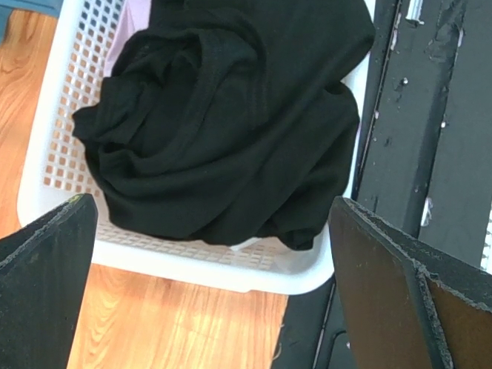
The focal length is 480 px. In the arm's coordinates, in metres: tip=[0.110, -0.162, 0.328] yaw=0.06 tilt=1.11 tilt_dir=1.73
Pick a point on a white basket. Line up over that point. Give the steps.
White basket: pixel (79, 47)
Going straight down, the gripper lands at: (276, 245)
Error right in the picture ≈ -0.174 m
Error up in the picture ≈ 0.177 m
Picture right, in the arm's axes = (cos(yaw), sin(yaw)) = (cos(0.06), sin(0.06)) = (0.998, 0.060)
Picture up, in the arm's axes = (-sin(yaw), cos(yaw)) = (-0.060, 0.998)
Move = error right × picture right + error up × picture up = -0.174 × (0.998, 0.060) + 0.177 × (-0.060, 0.998) = (-0.184, 0.166) m
Goal = tip + move = (0.110, -0.162) + (-0.184, 0.166) = (-0.074, 0.004) m
Distance to move = √((-0.184)² + 0.166²) = 0.248 m
Lined up before the move (within 0.02 m)? 0.248 ≥ 0.02, so no
